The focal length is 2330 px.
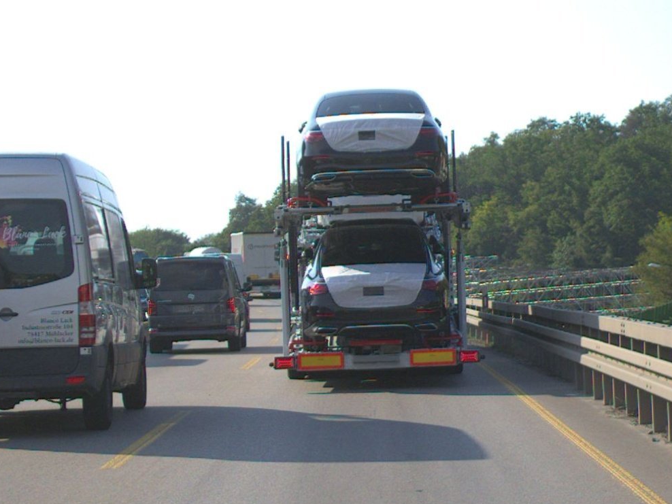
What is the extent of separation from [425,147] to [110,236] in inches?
285

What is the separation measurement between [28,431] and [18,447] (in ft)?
6.40

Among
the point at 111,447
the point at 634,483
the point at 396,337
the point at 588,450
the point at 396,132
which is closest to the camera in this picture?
the point at 634,483

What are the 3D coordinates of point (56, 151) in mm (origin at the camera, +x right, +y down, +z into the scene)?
(-2504, -891, 20950)

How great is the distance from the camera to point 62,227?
2084 cm

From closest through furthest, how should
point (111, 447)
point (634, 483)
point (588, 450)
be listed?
point (634, 483), point (588, 450), point (111, 447)

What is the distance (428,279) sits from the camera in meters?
28.0

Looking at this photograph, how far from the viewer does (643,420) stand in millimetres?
21832

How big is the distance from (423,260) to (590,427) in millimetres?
7578

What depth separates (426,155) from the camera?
2793cm

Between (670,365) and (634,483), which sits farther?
(670,365)

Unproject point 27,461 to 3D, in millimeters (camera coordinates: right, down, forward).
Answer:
(-2459, 1663, 18646)

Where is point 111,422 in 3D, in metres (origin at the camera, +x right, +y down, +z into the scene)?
(-2.09, 1.58, 21.68)

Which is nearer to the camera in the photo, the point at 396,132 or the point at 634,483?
the point at 634,483

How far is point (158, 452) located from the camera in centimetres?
1917

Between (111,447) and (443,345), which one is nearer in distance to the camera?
(111,447)

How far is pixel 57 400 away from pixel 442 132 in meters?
7.88

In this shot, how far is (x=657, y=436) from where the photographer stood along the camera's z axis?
19.9 meters

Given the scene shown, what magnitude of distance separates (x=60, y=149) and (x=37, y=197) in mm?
501

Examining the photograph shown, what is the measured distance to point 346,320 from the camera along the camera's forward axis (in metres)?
28.0

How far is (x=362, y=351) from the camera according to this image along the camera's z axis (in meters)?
28.6

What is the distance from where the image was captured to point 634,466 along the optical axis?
17123 millimetres

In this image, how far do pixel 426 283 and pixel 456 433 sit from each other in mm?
7435
